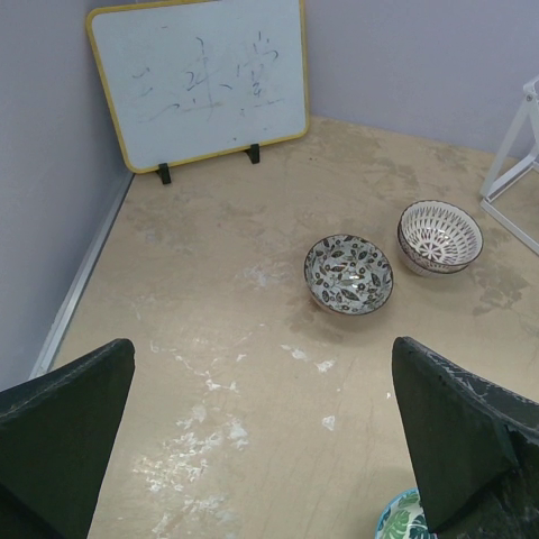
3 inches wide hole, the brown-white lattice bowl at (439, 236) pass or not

no

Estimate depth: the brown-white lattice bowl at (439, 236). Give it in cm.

~63.6 centimeters

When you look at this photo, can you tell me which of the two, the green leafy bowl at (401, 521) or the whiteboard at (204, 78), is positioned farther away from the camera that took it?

the whiteboard

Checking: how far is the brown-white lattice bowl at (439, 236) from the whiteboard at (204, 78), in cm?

~40.7 centimeters

